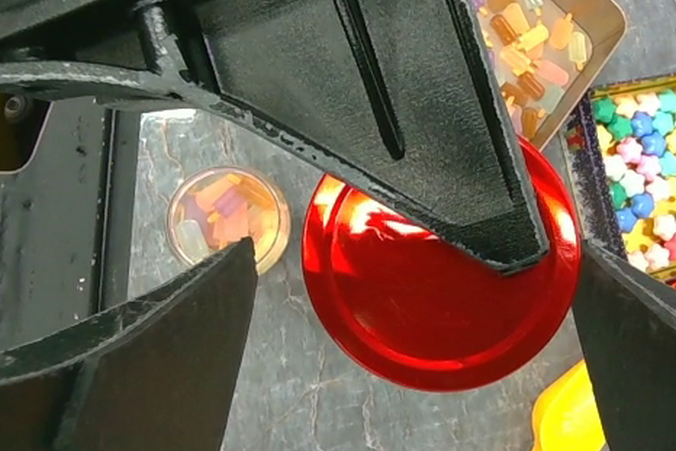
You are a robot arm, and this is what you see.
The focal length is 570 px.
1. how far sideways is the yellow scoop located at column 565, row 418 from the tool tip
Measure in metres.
right by 0.114 metres
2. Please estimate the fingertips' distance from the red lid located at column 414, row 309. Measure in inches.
approx. 0.9 inches
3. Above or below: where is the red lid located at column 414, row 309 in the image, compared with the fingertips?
below
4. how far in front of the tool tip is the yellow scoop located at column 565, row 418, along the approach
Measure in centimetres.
approx. 6.1 centimetres
